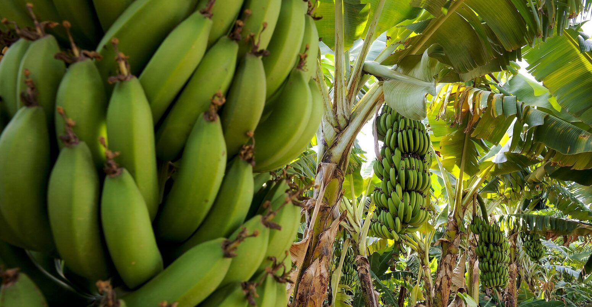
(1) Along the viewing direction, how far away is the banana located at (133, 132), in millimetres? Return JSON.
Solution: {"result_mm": 406}
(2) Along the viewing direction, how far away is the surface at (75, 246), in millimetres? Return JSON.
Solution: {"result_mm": 399}
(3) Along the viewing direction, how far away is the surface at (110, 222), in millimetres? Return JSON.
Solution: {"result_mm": 395}
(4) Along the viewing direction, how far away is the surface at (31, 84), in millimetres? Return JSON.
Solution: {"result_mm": 407}
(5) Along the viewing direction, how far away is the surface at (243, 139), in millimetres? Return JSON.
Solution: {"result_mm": 453}
